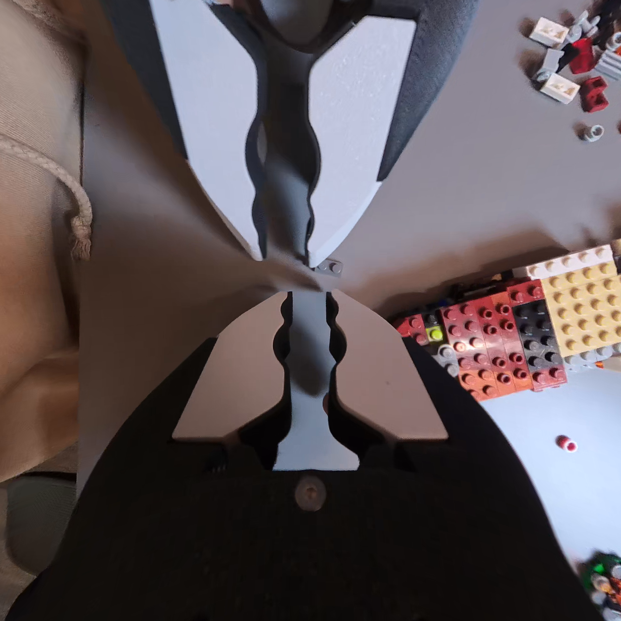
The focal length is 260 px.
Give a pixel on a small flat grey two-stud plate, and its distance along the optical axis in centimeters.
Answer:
(331, 267), 15.1 centimeters

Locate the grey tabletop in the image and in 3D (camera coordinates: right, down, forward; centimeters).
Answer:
(470, 201), at (9.0, -6.1, 14.7)

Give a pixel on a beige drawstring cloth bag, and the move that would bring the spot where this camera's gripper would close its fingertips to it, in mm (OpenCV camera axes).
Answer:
[37, 235], offset (-132, -28, -18)

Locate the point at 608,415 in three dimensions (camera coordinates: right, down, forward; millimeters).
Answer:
(169, 60, 148)

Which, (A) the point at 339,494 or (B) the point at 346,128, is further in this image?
(B) the point at 346,128

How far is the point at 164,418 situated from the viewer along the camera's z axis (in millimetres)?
67

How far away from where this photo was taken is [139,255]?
155 millimetres

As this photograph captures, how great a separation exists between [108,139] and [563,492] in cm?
33.5

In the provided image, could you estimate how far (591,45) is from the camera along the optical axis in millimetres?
140

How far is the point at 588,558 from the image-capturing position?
0.496 ft

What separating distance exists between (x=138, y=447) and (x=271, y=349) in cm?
4.3

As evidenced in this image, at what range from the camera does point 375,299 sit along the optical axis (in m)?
0.151

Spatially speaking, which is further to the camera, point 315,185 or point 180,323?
point 180,323

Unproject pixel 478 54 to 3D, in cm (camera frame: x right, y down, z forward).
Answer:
(9.3, -14.1, 14.4)

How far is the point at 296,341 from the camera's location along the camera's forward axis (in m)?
0.154

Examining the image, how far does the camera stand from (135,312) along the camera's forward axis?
15.7 cm

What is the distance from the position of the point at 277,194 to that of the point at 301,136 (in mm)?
35

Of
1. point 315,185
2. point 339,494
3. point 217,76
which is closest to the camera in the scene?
point 339,494

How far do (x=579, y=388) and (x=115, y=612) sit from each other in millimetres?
212

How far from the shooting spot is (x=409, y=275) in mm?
150
